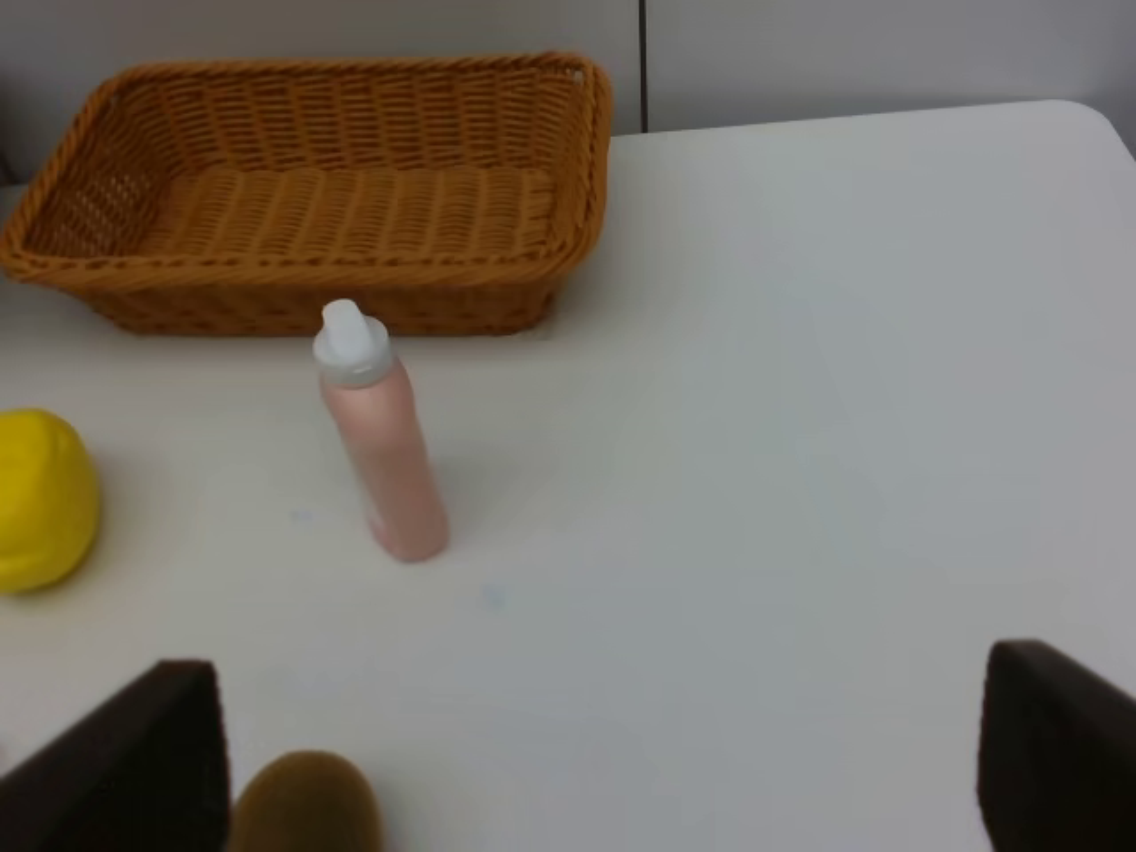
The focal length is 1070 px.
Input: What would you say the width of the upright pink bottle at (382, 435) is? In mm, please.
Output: approximately 29 millimetres
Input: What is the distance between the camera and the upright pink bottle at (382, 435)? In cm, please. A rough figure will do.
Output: approximately 40 centimetres
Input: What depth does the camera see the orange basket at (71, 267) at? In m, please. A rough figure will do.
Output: approximately 0.53 metres
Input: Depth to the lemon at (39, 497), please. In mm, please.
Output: approximately 436 millimetres
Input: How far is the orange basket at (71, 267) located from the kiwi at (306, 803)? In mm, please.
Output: approximately 310 millimetres
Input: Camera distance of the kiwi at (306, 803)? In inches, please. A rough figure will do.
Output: approximately 14 inches
